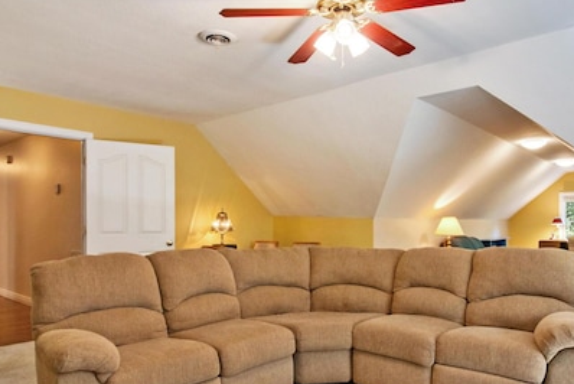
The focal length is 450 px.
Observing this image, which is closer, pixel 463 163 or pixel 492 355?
pixel 492 355

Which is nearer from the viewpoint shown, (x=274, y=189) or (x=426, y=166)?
(x=426, y=166)

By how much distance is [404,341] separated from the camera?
2.75 meters

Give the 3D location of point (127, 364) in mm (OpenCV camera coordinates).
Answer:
(-791, 868, 2244)

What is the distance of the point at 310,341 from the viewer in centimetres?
301

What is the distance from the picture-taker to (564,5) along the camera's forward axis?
274 cm

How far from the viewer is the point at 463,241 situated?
6133 millimetres

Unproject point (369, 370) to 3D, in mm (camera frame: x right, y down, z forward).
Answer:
(571, 1221, 2929)

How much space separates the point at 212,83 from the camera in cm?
441

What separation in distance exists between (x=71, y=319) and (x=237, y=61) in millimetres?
2344

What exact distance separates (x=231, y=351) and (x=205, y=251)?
96cm

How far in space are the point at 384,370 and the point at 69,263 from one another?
2.08 m

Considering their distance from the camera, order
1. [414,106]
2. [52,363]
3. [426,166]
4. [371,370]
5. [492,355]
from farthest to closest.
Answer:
[426,166], [414,106], [371,370], [492,355], [52,363]

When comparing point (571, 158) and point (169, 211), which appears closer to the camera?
point (169, 211)

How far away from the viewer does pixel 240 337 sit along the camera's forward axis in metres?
2.71

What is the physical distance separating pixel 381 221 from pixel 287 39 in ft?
9.89

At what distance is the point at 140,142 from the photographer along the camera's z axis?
18.4 feet

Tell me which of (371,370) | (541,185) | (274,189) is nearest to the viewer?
(371,370)

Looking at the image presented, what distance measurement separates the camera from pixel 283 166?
5.90 metres

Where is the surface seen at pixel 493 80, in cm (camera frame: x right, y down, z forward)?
(171, -91, 361)

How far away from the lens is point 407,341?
2.73 metres

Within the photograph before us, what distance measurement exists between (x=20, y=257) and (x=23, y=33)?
466 centimetres

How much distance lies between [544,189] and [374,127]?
18.8 ft
